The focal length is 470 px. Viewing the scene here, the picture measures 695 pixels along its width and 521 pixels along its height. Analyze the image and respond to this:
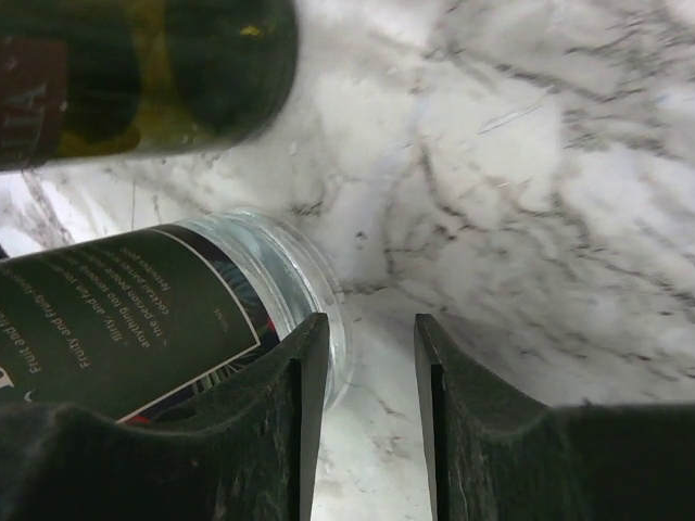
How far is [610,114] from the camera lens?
4.04 inches

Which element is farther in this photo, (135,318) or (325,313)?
(325,313)

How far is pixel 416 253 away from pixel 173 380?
0.251 feet

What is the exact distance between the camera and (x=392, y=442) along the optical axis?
0.17 meters

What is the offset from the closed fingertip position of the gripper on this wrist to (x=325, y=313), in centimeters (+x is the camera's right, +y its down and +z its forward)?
(-1.6, -0.1, 1.8)

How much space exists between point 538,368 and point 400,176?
0.227 ft

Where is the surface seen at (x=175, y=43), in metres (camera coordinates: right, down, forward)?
(-0.042, -0.054, 0.121)

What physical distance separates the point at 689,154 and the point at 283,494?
0.11 meters

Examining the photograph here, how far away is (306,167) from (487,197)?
6.6 centimetres

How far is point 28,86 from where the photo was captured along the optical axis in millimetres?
100

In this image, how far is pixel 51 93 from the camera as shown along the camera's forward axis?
0.341 ft

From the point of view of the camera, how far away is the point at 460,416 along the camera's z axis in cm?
7.1

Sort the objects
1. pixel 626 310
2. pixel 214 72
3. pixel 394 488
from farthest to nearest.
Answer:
pixel 394 488, pixel 214 72, pixel 626 310

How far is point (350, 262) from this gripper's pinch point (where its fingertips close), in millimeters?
25

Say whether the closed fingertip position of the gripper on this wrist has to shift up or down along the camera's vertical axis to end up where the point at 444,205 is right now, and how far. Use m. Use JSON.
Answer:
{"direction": "up", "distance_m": 0.036}

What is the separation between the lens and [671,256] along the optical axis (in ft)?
0.33

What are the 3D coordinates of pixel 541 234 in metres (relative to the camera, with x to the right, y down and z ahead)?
(0.051, -0.007, 0.120)

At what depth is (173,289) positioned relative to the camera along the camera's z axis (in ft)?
0.44

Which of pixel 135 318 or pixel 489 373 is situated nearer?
pixel 489 373

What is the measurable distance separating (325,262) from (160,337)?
0.06 metres

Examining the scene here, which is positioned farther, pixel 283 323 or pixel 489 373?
pixel 283 323

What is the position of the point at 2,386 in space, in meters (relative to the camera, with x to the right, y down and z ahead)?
(-0.071, 0.026, 0.104)

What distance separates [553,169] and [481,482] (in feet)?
0.28

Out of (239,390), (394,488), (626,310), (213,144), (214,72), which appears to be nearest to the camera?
(239,390)

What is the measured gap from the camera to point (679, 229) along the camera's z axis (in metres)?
0.10

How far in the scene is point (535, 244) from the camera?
4.77 inches

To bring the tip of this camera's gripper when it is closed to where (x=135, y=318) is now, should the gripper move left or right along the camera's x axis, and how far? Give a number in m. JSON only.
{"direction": "left", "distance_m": 0.062}
